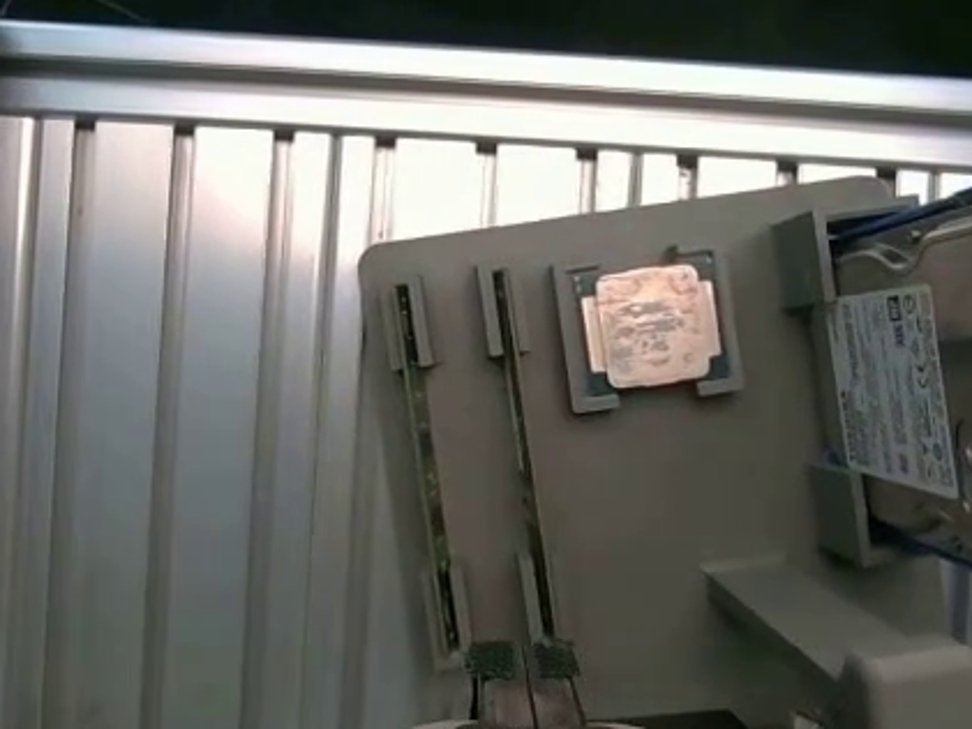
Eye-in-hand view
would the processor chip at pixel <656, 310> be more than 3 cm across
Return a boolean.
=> true
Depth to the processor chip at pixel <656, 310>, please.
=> Around 33.6 cm.
